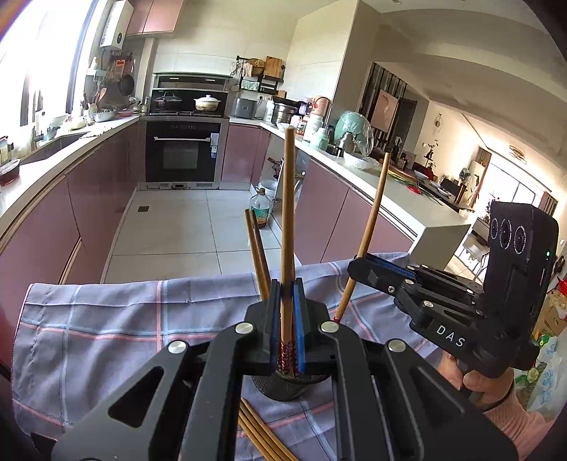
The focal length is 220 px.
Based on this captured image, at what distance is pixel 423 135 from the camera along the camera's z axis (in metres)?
3.590

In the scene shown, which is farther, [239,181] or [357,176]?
[239,181]

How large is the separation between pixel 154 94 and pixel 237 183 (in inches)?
56.77

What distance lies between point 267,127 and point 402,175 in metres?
1.239

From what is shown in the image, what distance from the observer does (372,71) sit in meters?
2.590

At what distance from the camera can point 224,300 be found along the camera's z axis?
333 millimetres

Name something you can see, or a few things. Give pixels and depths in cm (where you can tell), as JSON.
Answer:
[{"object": "wooden chopstick", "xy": [288, 213]}, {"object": "black mesh cup", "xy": [286, 388]}, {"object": "blue checked cloth", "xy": [124, 319], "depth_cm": 23.6}]

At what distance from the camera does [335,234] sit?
108.0 cm

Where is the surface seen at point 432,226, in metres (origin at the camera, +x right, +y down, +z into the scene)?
(0.517, -0.010, 0.637)

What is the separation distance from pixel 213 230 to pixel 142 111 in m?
1.547

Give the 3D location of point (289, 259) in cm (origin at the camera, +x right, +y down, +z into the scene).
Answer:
(0.2, 1.6, 12.1)

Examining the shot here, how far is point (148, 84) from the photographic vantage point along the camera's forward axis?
166.0cm

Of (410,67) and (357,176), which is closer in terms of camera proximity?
(357,176)

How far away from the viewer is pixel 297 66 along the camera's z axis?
75.03 inches

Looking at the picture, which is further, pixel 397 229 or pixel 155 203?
pixel 155 203

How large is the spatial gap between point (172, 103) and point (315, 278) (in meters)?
2.170

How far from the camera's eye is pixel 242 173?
2287mm

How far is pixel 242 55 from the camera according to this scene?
1.922 meters
